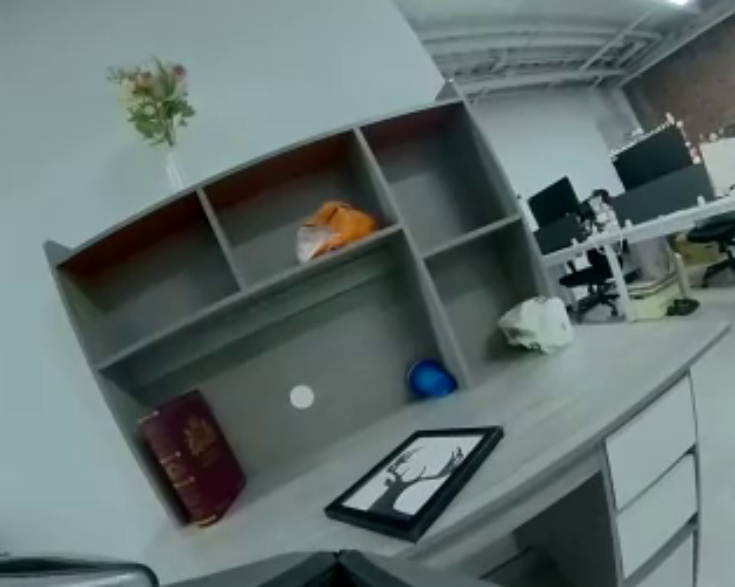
Comparing the red book located at (190, 459) and the spot at (64, 365), the smaller distance from the camera belongs to the red book located at (190, 459).
Comparing the spot at (595, 202) and the spot at (443, 459), the smaller distance from the camera belongs to the spot at (443, 459).
Comparing the spot at (136, 417) and the spot at (148, 260), the smaller distance from the camera belongs to the spot at (136, 417).
Comparing the spot at (129, 361) and the spot at (593, 288), the smaller distance from the camera belongs to the spot at (129, 361).
The distance of the red book located at (190, 459) from the spot at (136, 417) is about 16.3 cm.
